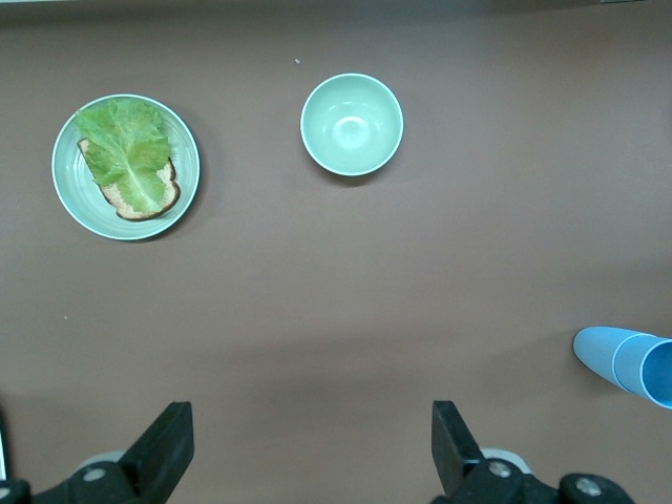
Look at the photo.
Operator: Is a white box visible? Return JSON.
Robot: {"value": false}
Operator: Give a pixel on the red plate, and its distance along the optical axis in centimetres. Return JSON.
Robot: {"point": null, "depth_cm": null}
Operator: please estimate depth for the spot at (543, 489)
Measure in centimetres. Return JSON.
Robot: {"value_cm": 10.3}
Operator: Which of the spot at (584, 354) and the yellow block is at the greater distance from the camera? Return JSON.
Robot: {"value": null}
Operator: Please identify which of the nested cups and the spot at (3, 298) is nearest the camera. Return JSON.
Robot: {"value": "nested cups"}
